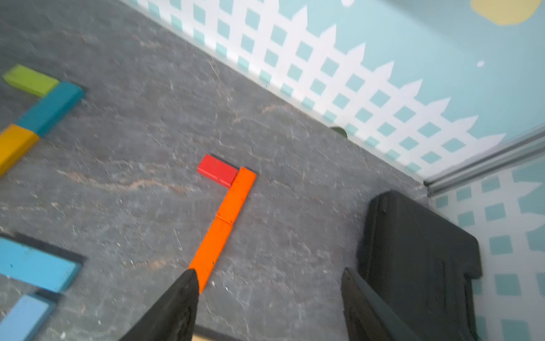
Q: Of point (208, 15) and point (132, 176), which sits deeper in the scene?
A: The farther one is point (208, 15).
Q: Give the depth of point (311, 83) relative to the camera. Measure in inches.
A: Its depth is about 19in.
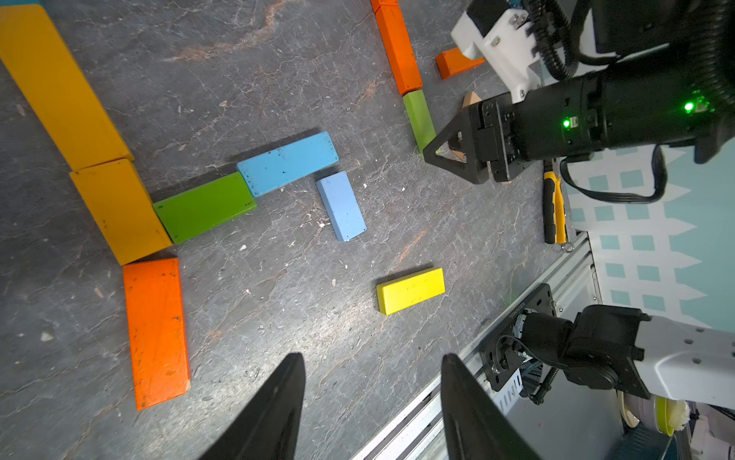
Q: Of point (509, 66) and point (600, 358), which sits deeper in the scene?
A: The farther one is point (600, 358).
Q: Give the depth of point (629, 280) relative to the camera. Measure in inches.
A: Its depth is about 21in.
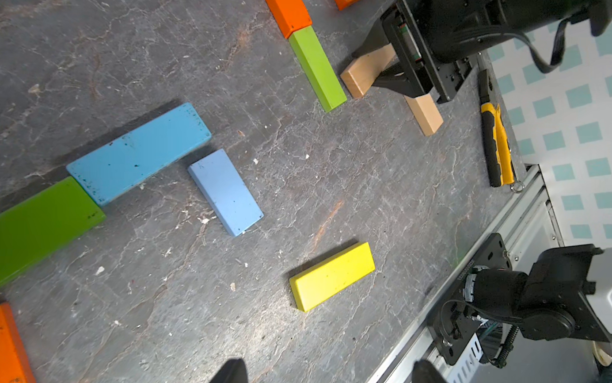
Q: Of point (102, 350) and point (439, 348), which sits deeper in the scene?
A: The farther one is point (439, 348).
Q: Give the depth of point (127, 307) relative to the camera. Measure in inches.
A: Its depth is about 8in.
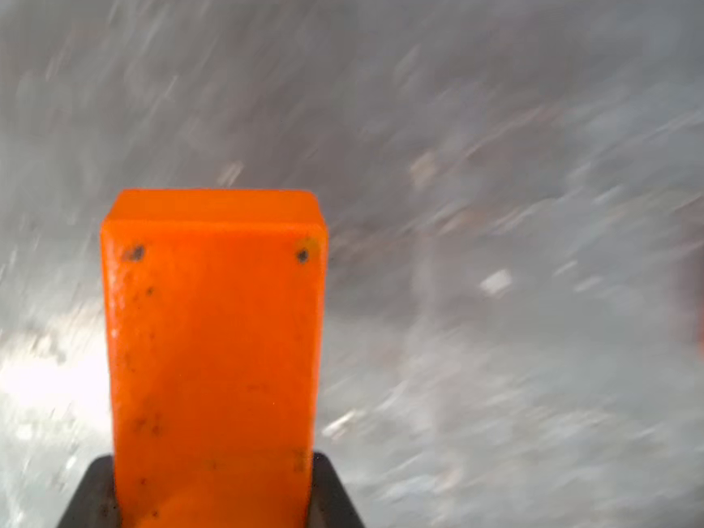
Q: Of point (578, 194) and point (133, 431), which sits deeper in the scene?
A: The farther one is point (578, 194).
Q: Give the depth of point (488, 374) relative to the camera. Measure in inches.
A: Its depth is about 6in.
